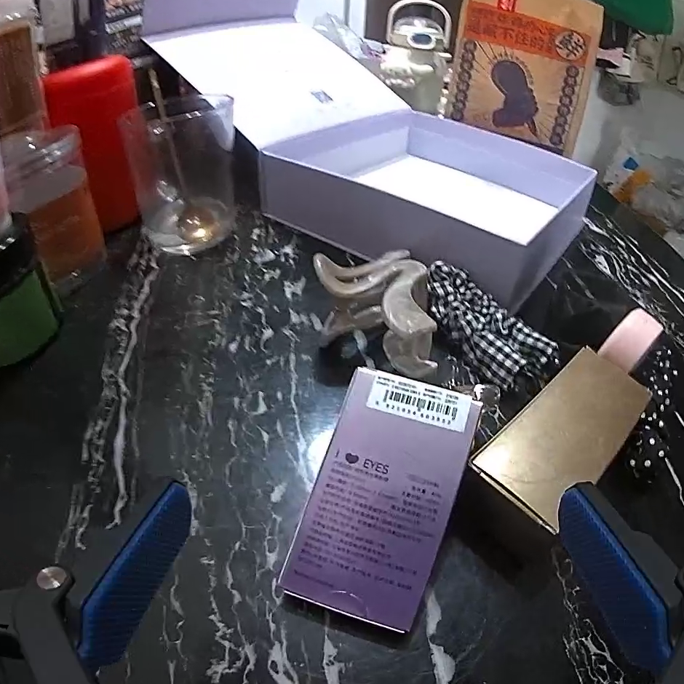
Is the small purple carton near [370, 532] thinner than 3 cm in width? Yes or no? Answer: no
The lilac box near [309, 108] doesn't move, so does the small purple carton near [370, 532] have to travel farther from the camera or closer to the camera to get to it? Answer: farther
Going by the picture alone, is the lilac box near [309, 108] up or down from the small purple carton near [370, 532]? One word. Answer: up
